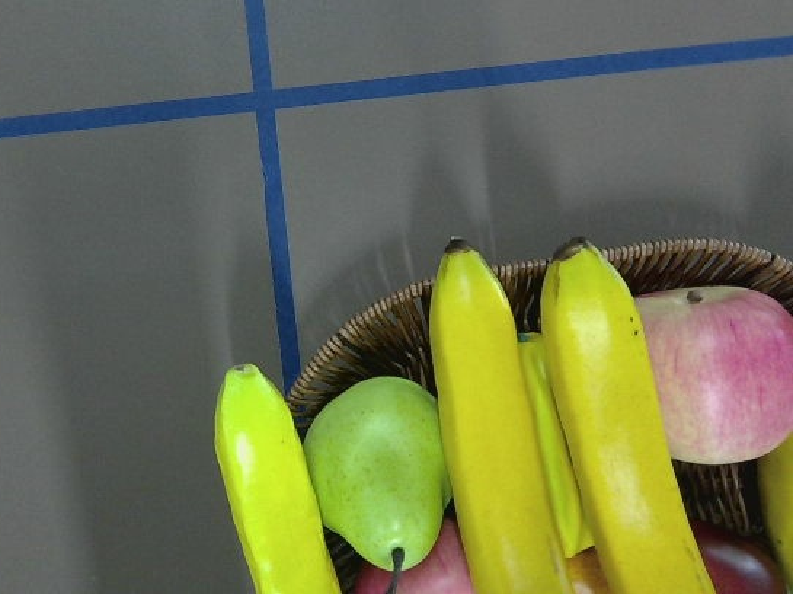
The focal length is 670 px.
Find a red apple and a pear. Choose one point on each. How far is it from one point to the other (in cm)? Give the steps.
Red apple: pixel (722, 369), depth ≈ 26.7 cm
Pear: pixel (373, 469), depth ≈ 27.9 cm
Gap in the image plane ≈ 14.5 cm
Depth gap = 27.9 − 26.7 = 1.2 cm
Distance = √(gap in the image plane² + depth gap²) = √(14.5² + 1.2²) = 14.5 cm
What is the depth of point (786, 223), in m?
0.355
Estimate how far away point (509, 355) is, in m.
0.274
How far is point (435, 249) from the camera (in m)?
0.355
